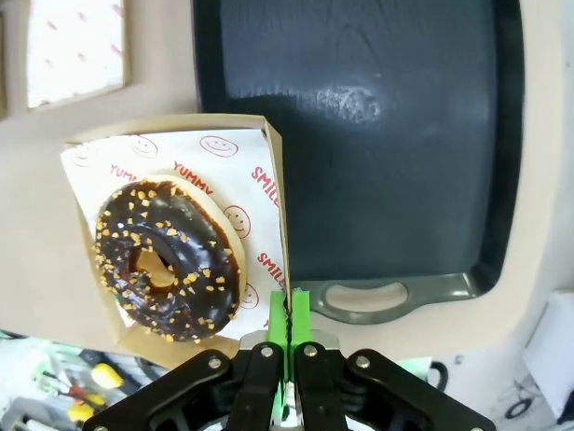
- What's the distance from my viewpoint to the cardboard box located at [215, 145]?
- 13.6 cm
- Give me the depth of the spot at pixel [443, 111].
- 27.4 cm
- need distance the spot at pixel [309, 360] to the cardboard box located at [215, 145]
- 9.1 cm
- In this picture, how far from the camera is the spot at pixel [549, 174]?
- 28.9 cm
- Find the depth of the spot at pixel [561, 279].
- 128.4 cm
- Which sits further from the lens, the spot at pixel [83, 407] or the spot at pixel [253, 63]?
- the spot at pixel [83, 407]
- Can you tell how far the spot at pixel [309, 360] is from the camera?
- 9.5 cm
